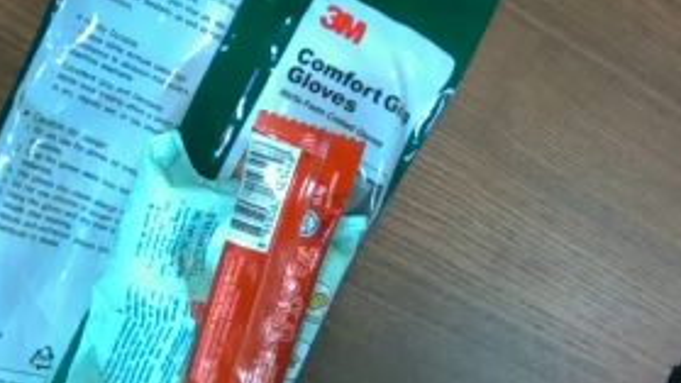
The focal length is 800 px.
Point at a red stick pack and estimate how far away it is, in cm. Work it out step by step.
Position in the image: (303, 157)
Edge pixels: (209, 308), (295, 336)
Size in pixels = √((295 − 209)² + (336 − 308)²) = 90 px
Real size ≈ 2.6 cm
Distance from the camera = focal length × real size / size in pixels = 800 × 2.6 / 90 = 23.1 cm
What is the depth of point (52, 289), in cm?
25.2
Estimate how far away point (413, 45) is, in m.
0.271
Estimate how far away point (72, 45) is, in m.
0.243
